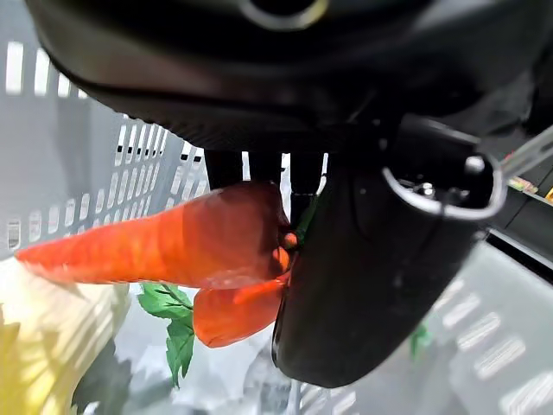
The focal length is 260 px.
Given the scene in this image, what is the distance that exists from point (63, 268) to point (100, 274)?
27 millimetres

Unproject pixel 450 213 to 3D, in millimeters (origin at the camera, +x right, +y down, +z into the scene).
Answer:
(29, -1, 48)

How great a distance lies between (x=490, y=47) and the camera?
4.2 cm

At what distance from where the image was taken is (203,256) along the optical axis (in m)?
0.100

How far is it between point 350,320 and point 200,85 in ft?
0.194

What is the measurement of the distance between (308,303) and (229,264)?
0.138ft

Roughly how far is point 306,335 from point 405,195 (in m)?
0.047

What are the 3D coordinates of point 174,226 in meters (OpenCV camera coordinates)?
(-0.046, 0.003, 0.104)

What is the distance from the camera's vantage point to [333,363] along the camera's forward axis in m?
0.071

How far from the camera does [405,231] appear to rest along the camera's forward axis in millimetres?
51

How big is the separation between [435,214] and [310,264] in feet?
0.102

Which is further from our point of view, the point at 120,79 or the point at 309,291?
the point at 309,291

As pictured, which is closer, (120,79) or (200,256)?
(120,79)

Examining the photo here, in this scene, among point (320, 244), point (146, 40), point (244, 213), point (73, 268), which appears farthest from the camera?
point (73, 268)

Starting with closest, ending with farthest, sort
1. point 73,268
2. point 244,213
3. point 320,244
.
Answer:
1. point 320,244
2. point 244,213
3. point 73,268

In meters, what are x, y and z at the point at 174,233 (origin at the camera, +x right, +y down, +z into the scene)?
(-0.046, 0.006, 0.103)

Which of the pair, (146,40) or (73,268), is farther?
(73,268)

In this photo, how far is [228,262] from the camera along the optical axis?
0.100 m

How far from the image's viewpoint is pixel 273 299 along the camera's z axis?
0.377ft

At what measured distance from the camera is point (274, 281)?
11.0 centimetres

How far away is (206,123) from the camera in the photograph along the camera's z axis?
61 millimetres

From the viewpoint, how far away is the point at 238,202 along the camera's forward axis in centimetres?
10.0

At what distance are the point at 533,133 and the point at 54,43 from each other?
0.134 m
